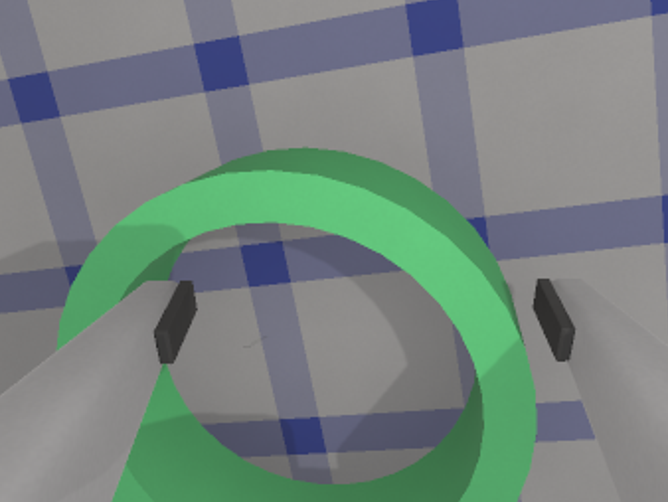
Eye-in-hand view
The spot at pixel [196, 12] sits 0.111 m from the camera.
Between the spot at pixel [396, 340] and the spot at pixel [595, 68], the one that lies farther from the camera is the spot at pixel [396, 340].
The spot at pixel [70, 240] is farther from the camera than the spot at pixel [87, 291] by 0.026 m.
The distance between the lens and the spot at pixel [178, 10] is 0.112 m.
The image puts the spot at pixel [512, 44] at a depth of 0.101 m.
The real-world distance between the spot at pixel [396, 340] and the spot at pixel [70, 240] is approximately 0.081 m.
